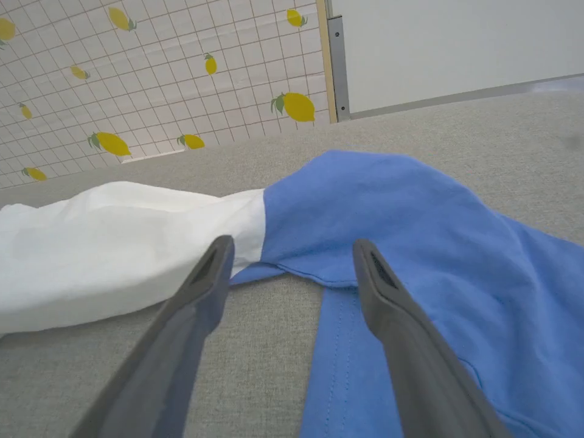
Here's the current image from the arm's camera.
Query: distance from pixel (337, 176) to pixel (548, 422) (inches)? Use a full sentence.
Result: The 3D distance between pixel (337, 176) and pixel (548, 422) comes to 5.5 in.
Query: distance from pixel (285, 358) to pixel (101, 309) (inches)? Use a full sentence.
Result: The 3D distance between pixel (285, 358) and pixel (101, 309) comes to 4.4 in.
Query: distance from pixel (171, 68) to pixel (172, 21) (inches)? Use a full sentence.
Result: The 3D distance between pixel (171, 68) and pixel (172, 21) comes to 4.2 in.
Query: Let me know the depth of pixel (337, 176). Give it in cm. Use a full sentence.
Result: Along the camera's viewing axis, pixel (337, 176) is 18.1 cm out.
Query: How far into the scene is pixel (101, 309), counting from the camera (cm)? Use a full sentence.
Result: Measured from the camera, pixel (101, 309) is 17.2 cm away.
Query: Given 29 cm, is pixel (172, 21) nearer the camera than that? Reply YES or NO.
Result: NO
